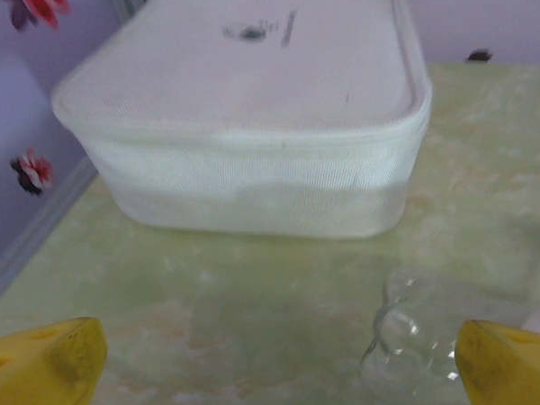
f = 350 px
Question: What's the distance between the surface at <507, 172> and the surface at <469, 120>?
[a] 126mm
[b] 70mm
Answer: [b] 70mm

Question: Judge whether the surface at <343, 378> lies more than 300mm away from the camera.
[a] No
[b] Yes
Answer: [a] No

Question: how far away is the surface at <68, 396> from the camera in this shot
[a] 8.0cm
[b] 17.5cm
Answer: [a] 8.0cm

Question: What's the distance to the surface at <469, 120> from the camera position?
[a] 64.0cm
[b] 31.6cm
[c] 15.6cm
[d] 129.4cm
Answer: [b] 31.6cm

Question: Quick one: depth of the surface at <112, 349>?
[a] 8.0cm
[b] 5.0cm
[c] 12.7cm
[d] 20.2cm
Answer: [d] 20.2cm

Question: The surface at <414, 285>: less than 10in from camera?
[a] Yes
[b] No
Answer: [a] Yes

